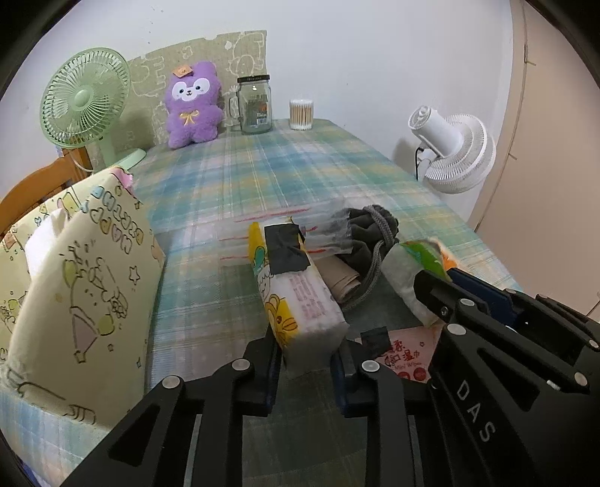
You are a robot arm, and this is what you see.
I'd like to know the width of the yellow cartoon tissue pack at pixel (x=296, y=296). (Unit: millimeters) Answer in a sentence.
The yellow cartoon tissue pack at pixel (x=296, y=296) is roughly 26 mm across.
Between the yellow cartoon tissue pack at pixel (x=296, y=296) and the purple plush at pixel (x=193, y=105), which is at greater depth? Answer in a sentence.
For the yellow cartoon tissue pack at pixel (x=296, y=296) versus the purple plush at pixel (x=193, y=105), the deeper object is the purple plush.
